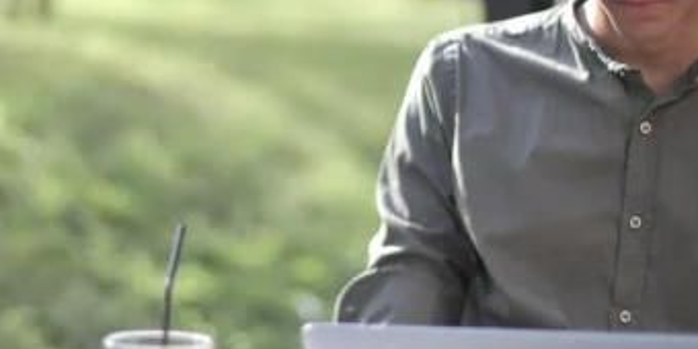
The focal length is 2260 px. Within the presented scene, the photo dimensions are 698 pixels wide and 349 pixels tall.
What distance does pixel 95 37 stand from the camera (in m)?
10.2

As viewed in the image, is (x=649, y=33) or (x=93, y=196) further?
(x=93, y=196)

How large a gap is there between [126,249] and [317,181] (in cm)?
189

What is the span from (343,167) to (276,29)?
3.64 meters

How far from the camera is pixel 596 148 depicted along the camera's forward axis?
2.07 m

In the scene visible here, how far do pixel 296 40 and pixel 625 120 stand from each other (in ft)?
35.0

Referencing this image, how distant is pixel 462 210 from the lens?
83.0 inches

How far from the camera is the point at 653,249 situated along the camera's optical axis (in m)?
2.04

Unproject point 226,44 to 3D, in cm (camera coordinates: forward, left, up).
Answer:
(1166, 63, 67)

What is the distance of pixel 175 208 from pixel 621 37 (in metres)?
5.88

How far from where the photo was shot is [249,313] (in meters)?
6.91

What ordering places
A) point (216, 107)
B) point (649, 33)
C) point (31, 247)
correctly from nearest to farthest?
point (649, 33)
point (31, 247)
point (216, 107)

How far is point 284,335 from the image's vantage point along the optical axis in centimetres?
667

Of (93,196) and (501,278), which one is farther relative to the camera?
(93,196)

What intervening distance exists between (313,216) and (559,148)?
6.31 metres

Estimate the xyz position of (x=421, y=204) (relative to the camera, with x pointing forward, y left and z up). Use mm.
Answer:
(2131, -69, -28)

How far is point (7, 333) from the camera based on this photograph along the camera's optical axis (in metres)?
5.96

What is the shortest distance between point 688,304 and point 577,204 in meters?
0.14

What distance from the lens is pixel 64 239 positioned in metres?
6.91

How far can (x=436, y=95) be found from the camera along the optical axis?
7.10 feet

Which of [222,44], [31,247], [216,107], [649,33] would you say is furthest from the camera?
[222,44]

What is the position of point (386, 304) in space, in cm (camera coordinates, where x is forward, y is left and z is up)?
(208, -3, -12)

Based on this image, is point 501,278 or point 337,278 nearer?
point 501,278
